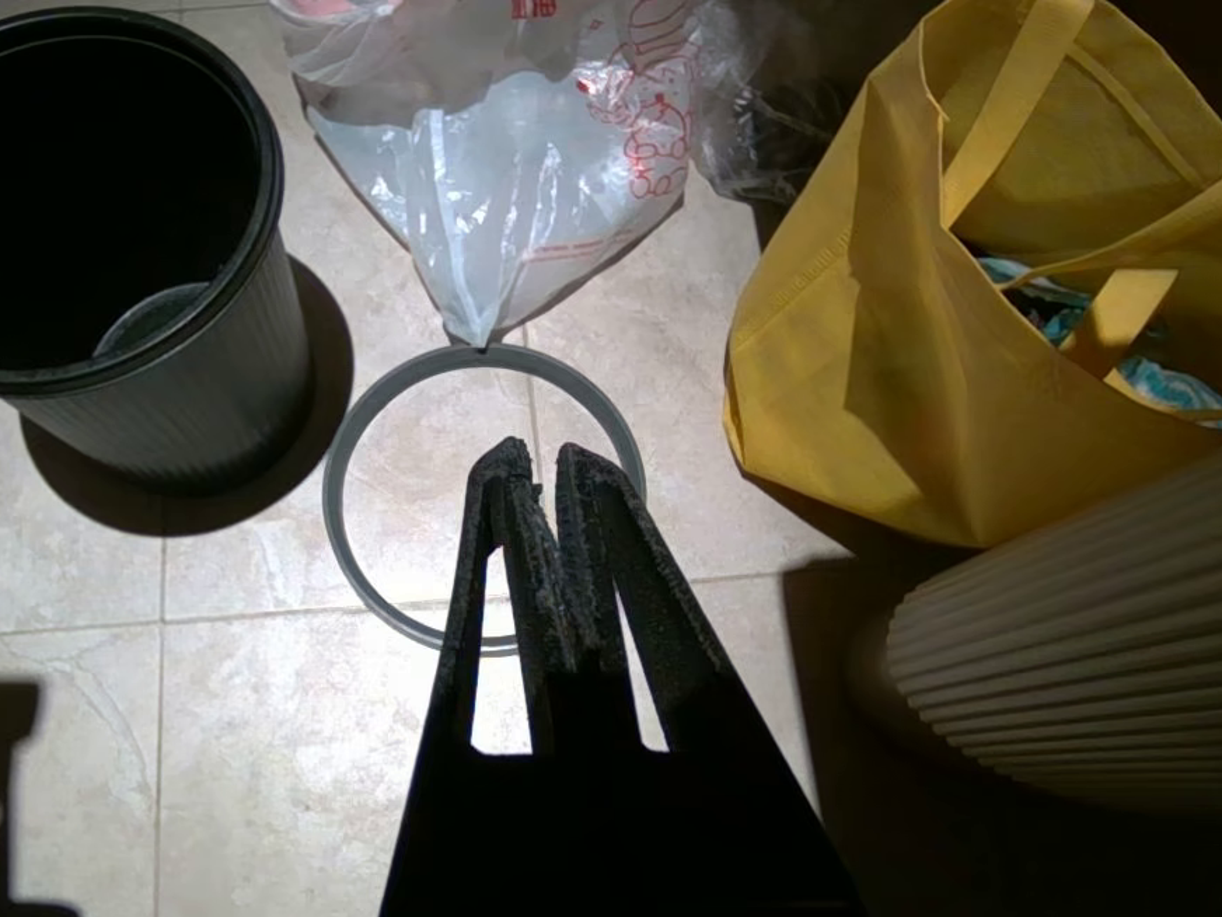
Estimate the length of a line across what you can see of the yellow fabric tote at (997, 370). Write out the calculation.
Physical span ≈ 28.4 cm
Edges: (872, 516), (1215, 118)
Span in pixels = √((1215 − 872)² + (516 − 118)²) = 525 px
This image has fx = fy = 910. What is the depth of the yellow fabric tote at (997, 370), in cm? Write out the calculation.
Distance = focal length × physical span / span in pixels = 910 × 28.4 / 525 = 49.2 cm
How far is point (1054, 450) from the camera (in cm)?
44.4
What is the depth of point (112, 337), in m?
0.785
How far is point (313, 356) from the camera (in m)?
0.755
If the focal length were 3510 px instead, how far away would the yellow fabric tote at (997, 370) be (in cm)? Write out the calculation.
Distance = focal length × physical span / span in pixels = 3510 × 28.4 / 525 = 189.9 cm
